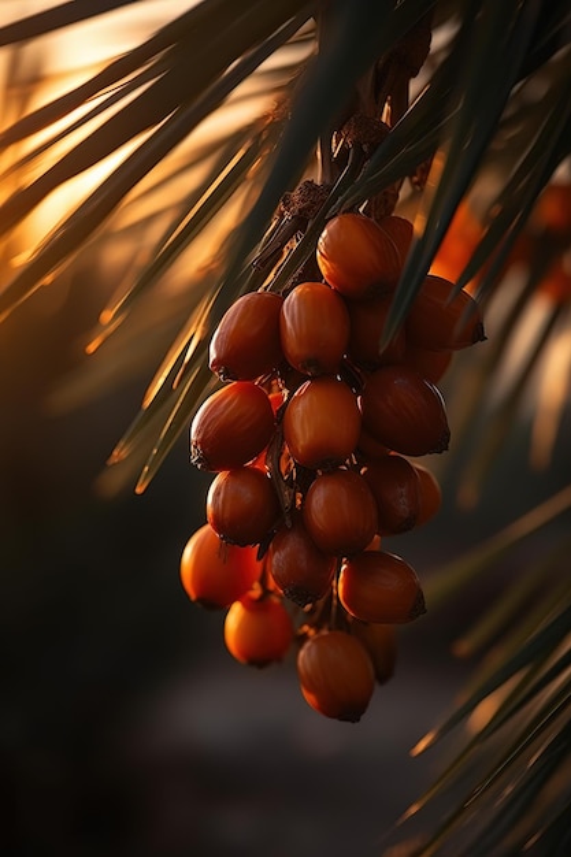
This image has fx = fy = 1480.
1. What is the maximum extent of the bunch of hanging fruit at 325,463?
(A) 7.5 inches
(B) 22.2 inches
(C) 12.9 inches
(A)
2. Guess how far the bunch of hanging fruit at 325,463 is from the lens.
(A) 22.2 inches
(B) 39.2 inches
(A)
